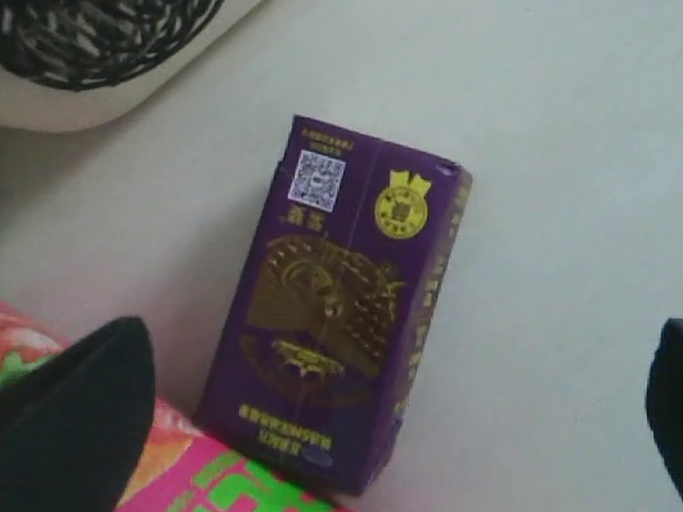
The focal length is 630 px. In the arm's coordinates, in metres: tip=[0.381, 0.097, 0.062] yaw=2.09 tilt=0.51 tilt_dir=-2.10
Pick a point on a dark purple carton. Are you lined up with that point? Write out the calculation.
Dark purple carton: pixel (338, 302)
Where the gripper would land: (463, 319)
Offset right in the image: about -0.026 m
Offset up in the image: about 0.007 m
Image right, in the arm's axes = (cos(yaw), sin(yaw)) = (cos(2.09), sin(2.09)) = (-0.496, 0.868)
Image up, in the arm's axes = (-sin(yaw), cos(yaw)) = (-0.868, -0.496)
Move = offset right * image right + offset up * image up = -0.026 * (-0.496, 0.868) + 0.007 * (-0.868, -0.496) = (0.007, -0.026) m
Goal = tip + move = (0.381, 0.097) + (0.007, -0.026) = (0.388, 0.071) m
Distance to move = sqrt(0.007^2 + (-0.026)^2) = 0.027 m
Lined up (within 0.02 m)? 0.027 >= 0.02, so no
